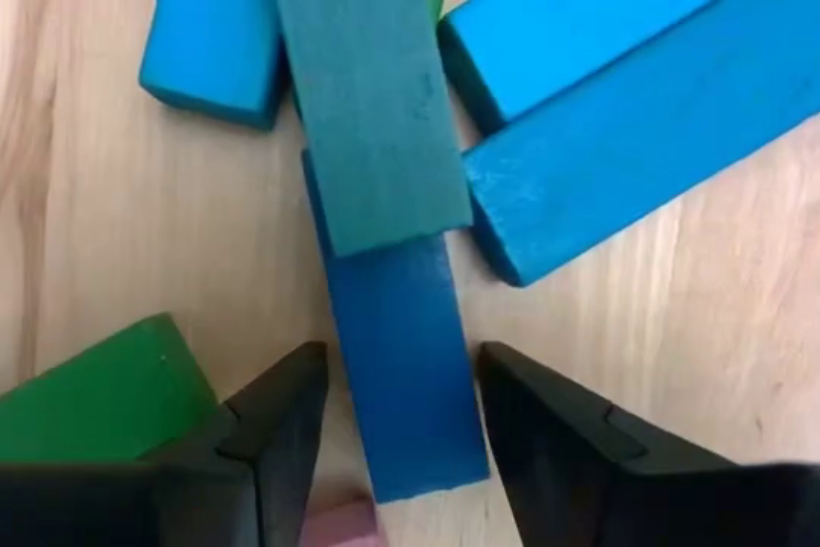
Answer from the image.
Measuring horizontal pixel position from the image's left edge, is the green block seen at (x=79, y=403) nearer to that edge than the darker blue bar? yes
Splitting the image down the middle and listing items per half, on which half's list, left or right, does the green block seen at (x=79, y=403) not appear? right
